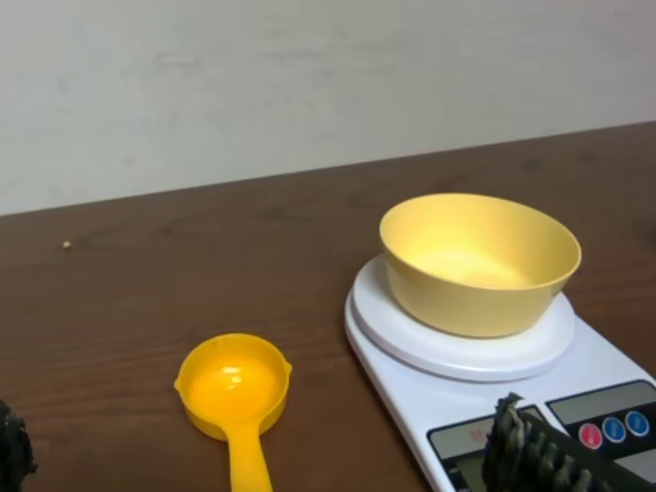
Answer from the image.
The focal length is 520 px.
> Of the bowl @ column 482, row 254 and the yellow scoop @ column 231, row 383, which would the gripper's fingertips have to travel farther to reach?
bowl
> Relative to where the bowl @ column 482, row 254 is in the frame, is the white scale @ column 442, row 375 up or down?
down
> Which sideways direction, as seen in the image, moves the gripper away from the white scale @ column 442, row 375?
left
